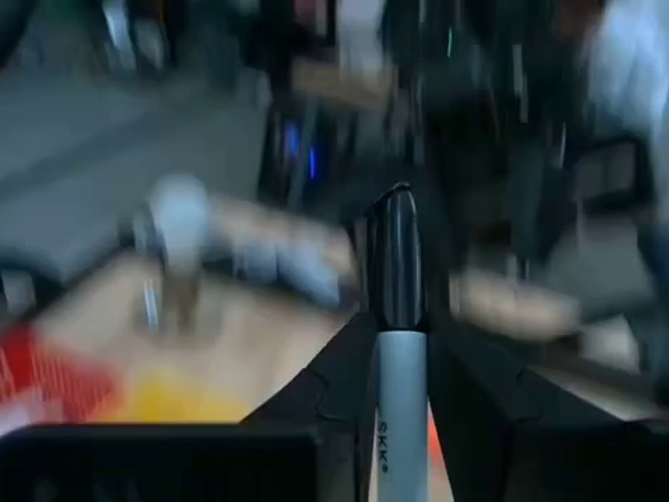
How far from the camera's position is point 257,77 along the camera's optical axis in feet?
12.924

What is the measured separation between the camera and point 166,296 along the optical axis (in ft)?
1.650

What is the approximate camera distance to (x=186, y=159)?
2985 millimetres

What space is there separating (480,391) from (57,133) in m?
3.442

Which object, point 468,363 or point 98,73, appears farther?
point 98,73

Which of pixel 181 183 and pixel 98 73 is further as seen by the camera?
pixel 98 73

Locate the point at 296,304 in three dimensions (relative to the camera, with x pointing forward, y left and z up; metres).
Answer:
(0.578, 0.048, -0.068)

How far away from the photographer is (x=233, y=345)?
0.502 meters

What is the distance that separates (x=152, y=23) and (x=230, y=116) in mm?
1220

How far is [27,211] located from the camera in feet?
7.087

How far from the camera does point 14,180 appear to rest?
2362mm

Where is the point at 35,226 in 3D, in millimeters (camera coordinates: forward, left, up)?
(2071, 1322, 108)

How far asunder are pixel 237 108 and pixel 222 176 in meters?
1.407

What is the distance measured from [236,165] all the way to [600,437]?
3152 millimetres

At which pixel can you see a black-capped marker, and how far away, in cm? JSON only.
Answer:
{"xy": [397, 265], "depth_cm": 10.6}

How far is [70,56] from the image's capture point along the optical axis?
4031 millimetres

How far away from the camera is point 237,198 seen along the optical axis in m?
2.680

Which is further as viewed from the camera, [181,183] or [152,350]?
[181,183]
